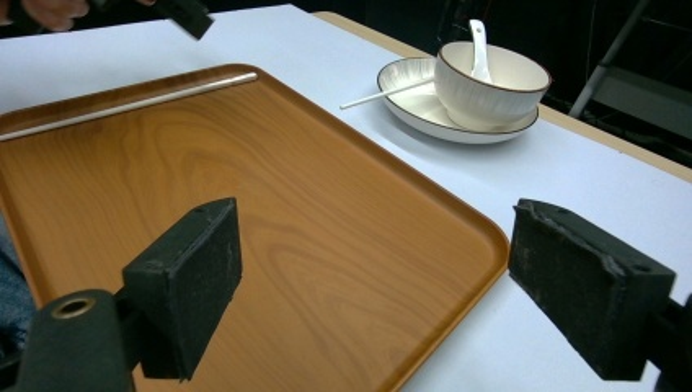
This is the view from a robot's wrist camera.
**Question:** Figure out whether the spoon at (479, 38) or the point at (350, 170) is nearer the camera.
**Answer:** point at (350, 170)

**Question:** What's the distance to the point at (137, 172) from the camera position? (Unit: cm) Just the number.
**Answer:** 28.5

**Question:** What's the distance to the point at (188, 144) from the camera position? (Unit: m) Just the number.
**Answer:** 0.319

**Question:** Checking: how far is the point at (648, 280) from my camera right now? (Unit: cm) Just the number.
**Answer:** 6.3

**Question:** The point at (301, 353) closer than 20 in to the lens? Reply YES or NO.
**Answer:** YES

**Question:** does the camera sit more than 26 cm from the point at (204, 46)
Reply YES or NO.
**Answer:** YES

